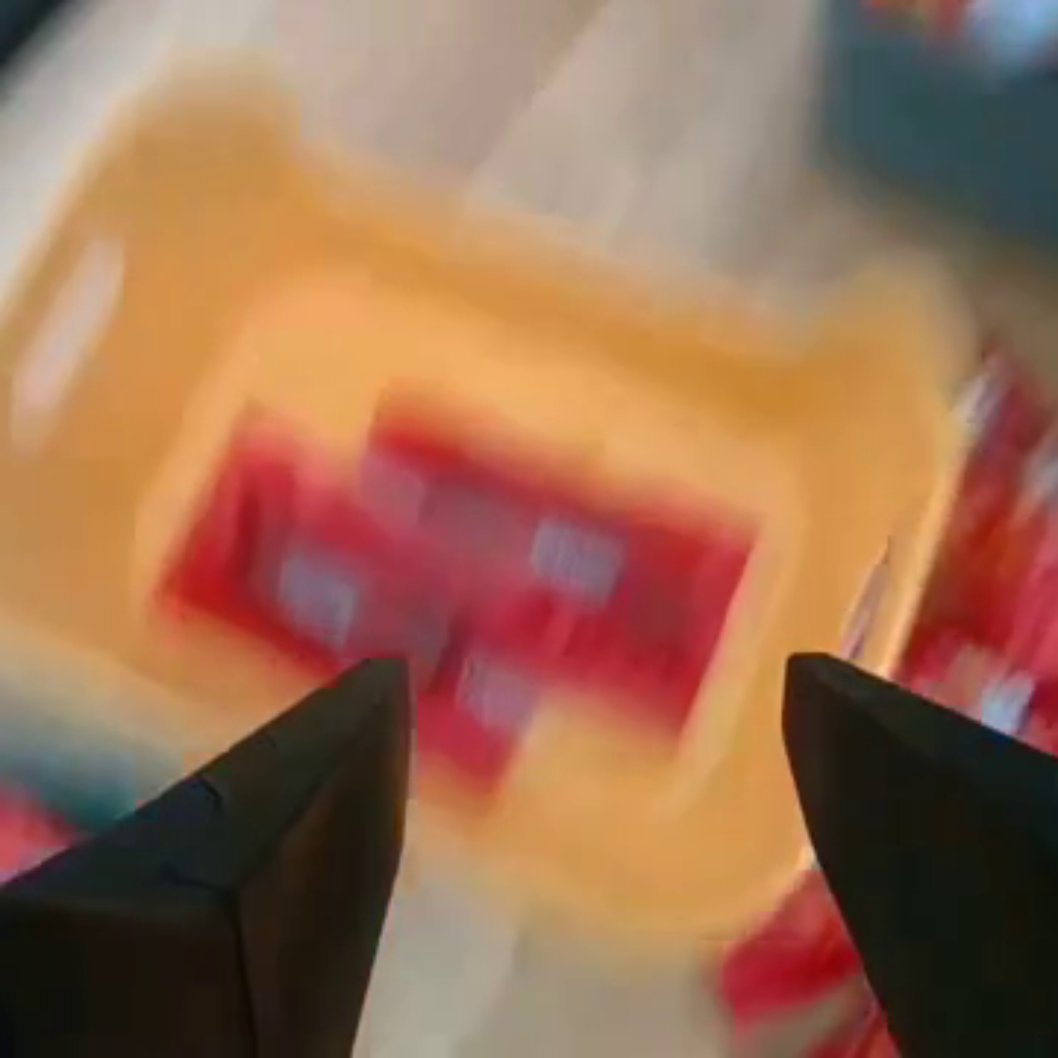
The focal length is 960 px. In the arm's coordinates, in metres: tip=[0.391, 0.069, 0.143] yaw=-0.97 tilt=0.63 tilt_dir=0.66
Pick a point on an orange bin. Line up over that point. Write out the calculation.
Orange bin: pixel (286, 289)
Where the gripper would land: (587, 765)
Error right in the picture ≈ -0.087 m
Error up in the picture ≈ 0.141 m
Picture right, in the arm's axes = (cos(yaw), sin(yaw)) = (cos(-0.97), sin(-0.97)) = (0.565, -0.825)
Picture up, in the arm's axes = (-sin(yaw), cos(yaw)) = (0.825, 0.565)
Move = error right × picture right + error up × picture up = -0.087 × (0.565, -0.825) + 0.141 × (0.825, 0.565) = (0.067, 0.151) m
New position = tip + move = (0.391, 0.069) + (0.067, 0.151) = (0.458, 0.220) m
Length of the move = √(0.067² + 0.151²) = 0.165 m
Lined up already (within 0.02 m)? 0.165 ≥ 0.02, so no
